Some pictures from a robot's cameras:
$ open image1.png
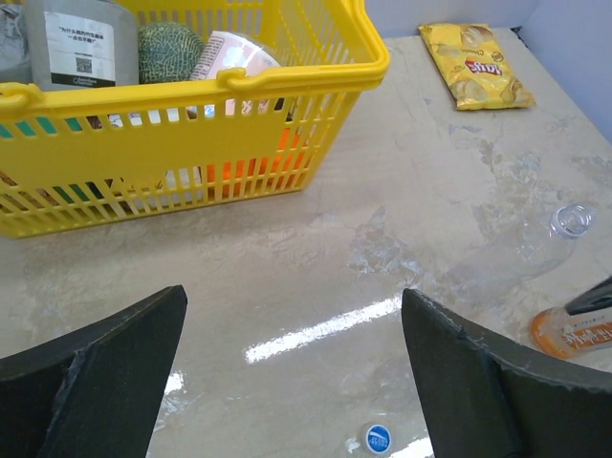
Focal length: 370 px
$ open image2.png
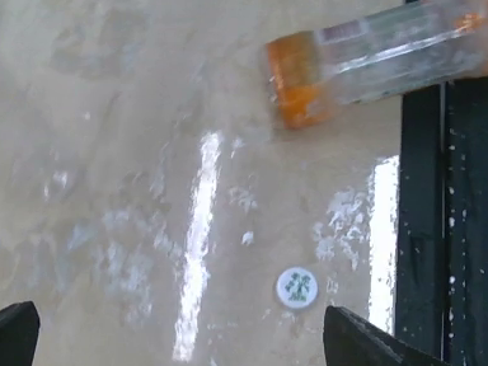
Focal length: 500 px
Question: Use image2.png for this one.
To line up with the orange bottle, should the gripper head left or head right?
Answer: Right

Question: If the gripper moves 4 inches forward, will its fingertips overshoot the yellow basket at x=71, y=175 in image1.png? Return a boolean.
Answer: False

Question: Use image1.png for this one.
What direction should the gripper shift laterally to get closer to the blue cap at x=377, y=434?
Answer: Right

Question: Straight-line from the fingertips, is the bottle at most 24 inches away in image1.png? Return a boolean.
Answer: True

